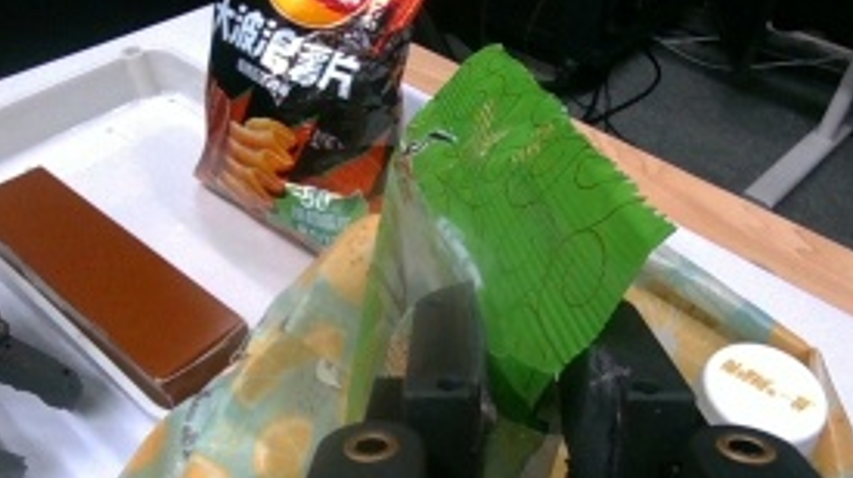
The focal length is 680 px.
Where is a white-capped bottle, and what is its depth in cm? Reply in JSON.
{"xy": [767, 392], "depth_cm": 15.6}
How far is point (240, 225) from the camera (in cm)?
43.8
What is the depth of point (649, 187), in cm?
51.3
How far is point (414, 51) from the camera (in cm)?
64.0
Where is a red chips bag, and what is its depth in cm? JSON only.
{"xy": [308, 66], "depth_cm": 34.5}
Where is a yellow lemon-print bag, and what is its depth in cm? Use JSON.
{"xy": [246, 420], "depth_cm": 22.0}
